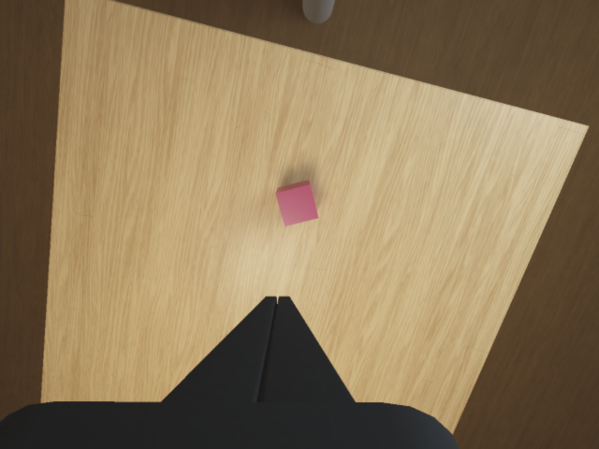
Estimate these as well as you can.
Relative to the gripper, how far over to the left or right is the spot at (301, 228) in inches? 0.3 to the right
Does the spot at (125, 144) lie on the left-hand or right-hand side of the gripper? left
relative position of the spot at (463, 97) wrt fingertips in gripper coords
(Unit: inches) 7.5 to the right, 4.4 up and 11.8 forward
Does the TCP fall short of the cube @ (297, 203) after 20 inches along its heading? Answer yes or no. no
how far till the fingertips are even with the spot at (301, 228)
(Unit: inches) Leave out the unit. 12.0
